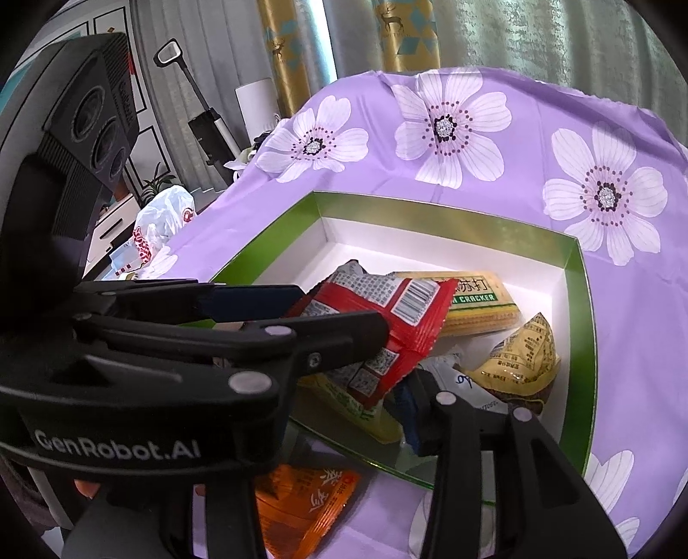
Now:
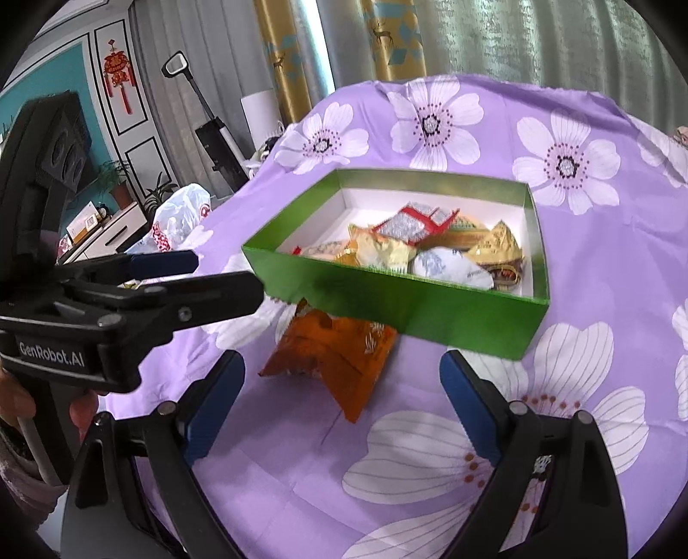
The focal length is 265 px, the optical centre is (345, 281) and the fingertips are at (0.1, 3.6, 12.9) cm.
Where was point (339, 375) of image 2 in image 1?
[276, 537]
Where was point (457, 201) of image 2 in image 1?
[473, 251]
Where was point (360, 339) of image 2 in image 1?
[305, 499]
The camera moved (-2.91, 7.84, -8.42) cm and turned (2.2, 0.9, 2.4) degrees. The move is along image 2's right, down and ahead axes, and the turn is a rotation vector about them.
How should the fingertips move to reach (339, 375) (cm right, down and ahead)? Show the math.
In image 1: (276, 537)
Lens distortion: too large to triangulate
Estimated depth ≈ 16.6 cm
Right of the camera ≈ -0.4 cm
Down from the camera ≈ 6.2 cm
From the fingertips = (right, down, depth) − fingertips = (-0.4, 6.2, 16.6) − (0.1, 3.6, 12.9) = (-0.5, 2.6, 3.7) cm
Between the fingers? no
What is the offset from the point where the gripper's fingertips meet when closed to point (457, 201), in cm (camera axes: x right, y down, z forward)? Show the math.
In image 1: (473, 251)
Lens distortion: too large to triangulate
Estimated depth ≈ 30.7 cm
Right of the camera ≈ 14.3 cm
Down from the camera ≈ -10.2 cm
From the fingertips = (right, down, depth) − fingertips = (14.3, -10.2, 30.7) − (0.1, 3.6, 12.9) = (14.2, -13.8, 17.8) cm
Between the fingers? no
